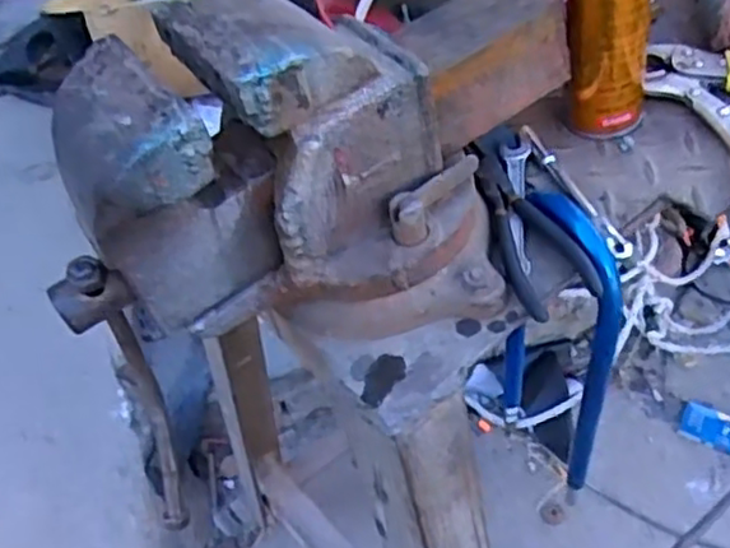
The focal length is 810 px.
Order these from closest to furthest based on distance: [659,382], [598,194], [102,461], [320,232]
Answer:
[320,232]
[598,194]
[102,461]
[659,382]

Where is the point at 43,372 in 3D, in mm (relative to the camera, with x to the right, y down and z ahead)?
(-431, 133, 1111)

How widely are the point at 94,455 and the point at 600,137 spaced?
2.591 feet

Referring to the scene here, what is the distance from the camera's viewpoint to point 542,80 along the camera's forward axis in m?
0.544

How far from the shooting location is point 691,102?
580 millimetres

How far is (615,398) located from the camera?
46.93 inches

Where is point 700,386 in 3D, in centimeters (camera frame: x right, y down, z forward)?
(49.9, 16.8, 118.9)

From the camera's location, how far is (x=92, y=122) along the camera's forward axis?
404 mm

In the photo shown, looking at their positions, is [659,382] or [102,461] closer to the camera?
[102,461]

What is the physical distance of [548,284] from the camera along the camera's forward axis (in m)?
0.518

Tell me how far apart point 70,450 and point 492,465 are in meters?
0.577

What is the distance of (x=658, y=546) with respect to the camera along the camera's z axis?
1056mm

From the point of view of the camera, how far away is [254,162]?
46.3 centimetres

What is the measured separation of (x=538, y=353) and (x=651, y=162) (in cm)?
66.9

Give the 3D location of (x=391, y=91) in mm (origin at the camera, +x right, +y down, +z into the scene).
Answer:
(15, -102, 453)

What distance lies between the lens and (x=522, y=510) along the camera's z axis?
3.667 ft

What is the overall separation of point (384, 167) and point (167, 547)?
2.480 feet

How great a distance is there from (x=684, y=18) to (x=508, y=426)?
2.279 feet

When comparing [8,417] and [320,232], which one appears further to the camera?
[8,417]

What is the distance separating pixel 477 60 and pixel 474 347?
17.7 centimetres

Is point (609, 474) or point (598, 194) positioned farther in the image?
point (609, 474)

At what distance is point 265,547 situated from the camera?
1.134 meters

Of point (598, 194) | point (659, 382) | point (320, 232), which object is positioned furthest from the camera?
point (659, 382)
